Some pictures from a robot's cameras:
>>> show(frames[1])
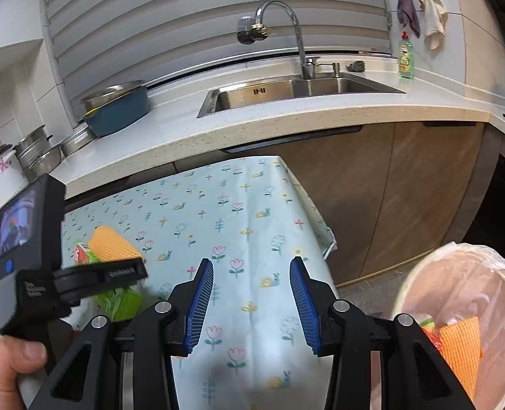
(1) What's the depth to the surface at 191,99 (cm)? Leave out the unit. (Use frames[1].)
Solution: 74.2
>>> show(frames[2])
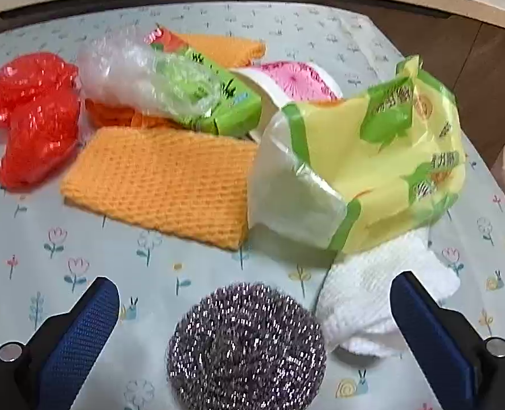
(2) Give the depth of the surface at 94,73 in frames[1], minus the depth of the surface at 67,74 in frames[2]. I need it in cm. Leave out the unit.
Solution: 45.7
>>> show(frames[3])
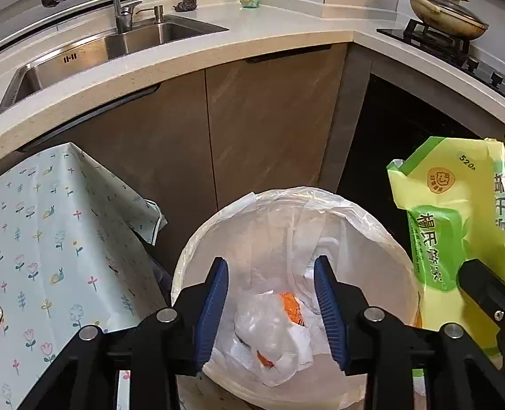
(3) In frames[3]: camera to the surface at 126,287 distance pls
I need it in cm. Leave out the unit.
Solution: 24.8
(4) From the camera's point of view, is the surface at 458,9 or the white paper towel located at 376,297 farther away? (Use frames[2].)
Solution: surface at 458,9
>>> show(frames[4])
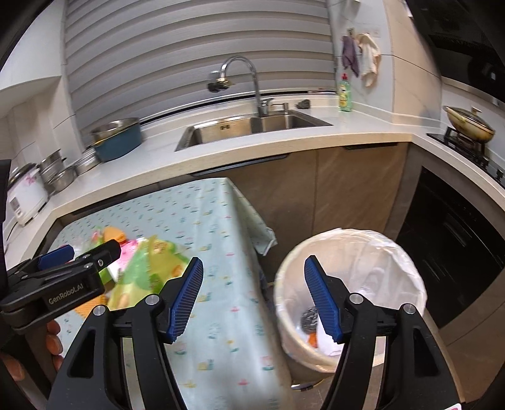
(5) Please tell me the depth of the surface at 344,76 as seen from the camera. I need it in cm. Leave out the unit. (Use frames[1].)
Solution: 72.4
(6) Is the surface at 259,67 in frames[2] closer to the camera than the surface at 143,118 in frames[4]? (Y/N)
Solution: Y
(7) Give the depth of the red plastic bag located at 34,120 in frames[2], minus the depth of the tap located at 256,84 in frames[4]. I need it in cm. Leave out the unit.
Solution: -57.9
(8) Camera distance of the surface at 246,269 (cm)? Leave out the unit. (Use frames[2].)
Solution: 21.1
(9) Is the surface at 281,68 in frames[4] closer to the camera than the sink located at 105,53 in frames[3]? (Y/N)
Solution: N
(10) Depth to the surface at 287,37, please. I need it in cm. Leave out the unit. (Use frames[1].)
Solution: 75.9
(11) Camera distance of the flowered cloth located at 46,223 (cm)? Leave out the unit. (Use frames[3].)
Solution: 26.5
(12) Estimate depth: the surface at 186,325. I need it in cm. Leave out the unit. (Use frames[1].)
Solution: 7.0
